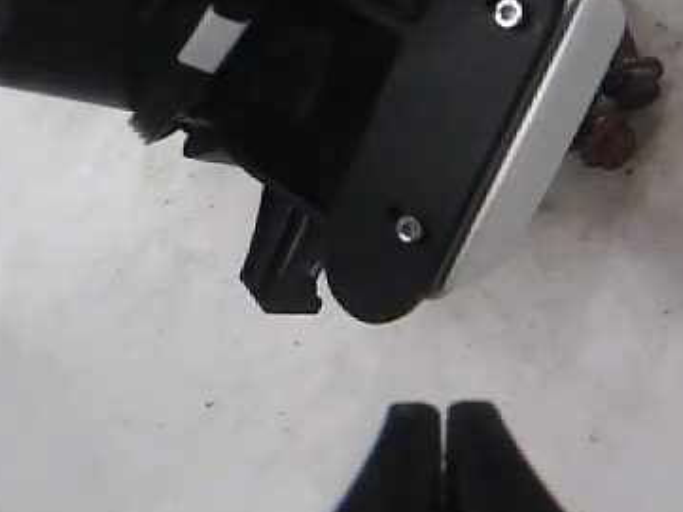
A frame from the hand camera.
Question: what depth is pixel column 186, row 335 at
A rough figure will do.
Answer: About 39 centimeters

Question: what depth is pixel column 670, row 10 at
A rough figure will do.
Answer: About 29 centimeters

Question: what depth is pixel column 564, row 65 at
A rough figure will do.
Answer: About 16 centimeters

Question: what depth is pixel column 14, row 441 at
A rough figure will do.
Answer: About 44 centimeters

